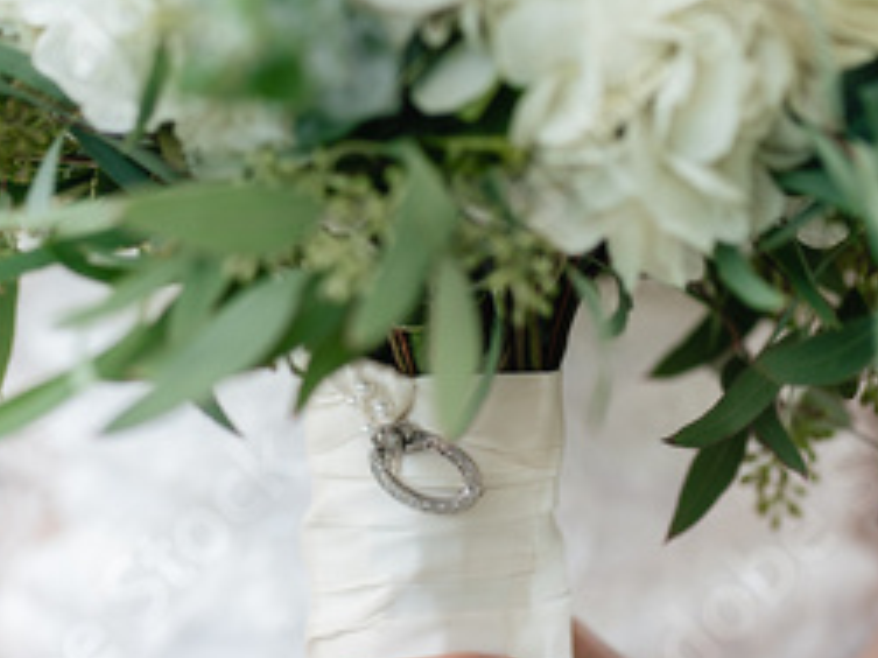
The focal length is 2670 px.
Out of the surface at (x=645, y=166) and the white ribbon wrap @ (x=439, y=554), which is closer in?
the surface at (x=645, y=166)
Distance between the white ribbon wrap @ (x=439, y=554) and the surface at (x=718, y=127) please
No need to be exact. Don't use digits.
seventeen centimetres
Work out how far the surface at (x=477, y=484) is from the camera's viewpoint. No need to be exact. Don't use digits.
sixty-three centimetres
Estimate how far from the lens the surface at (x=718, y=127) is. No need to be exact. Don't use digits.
fifty-one centimetres
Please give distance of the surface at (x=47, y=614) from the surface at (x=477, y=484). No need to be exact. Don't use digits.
thirty centimetres
